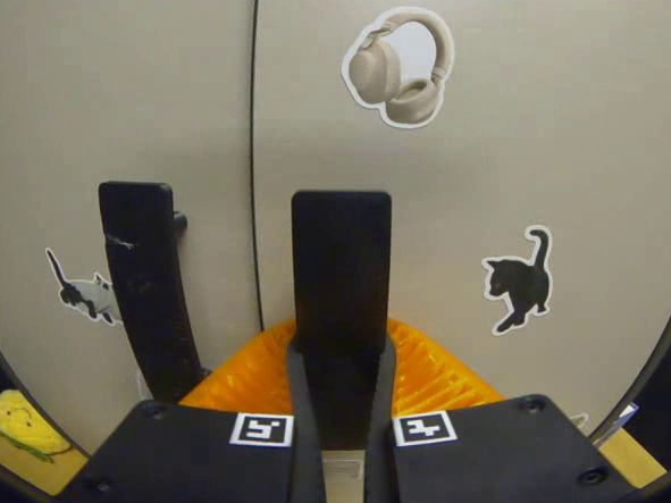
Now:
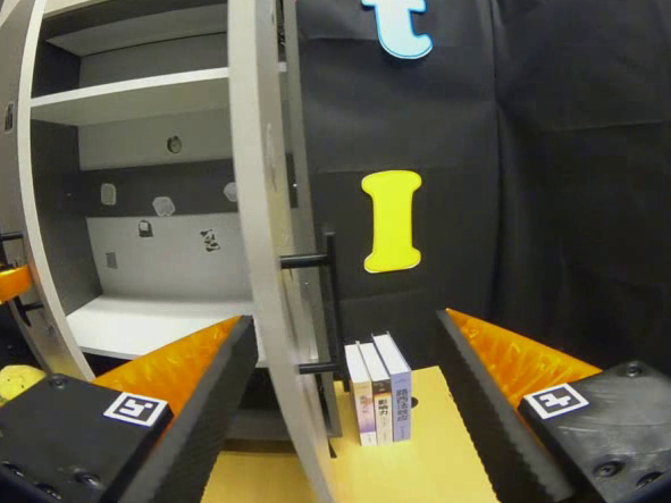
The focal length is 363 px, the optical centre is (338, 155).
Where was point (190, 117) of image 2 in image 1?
hidden
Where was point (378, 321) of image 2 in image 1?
hidden
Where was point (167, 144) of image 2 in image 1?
hidden
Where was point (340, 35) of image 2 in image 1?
out of view
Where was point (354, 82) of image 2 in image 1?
hidden
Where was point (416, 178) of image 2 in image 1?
hidden
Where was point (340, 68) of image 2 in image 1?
hidden
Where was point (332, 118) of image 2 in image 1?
hidden
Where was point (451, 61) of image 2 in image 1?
hidden
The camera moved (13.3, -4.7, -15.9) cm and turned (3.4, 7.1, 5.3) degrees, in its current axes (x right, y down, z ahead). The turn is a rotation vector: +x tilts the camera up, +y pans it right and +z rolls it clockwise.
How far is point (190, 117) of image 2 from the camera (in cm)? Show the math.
Match in image 1: hidden, so can't triangulate
Depth by eye ≈ 67.0 cm
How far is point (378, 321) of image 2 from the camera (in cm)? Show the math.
Match in image 1: hidden, so can't triangulate
Depth by eye ≈ 85.4 cm
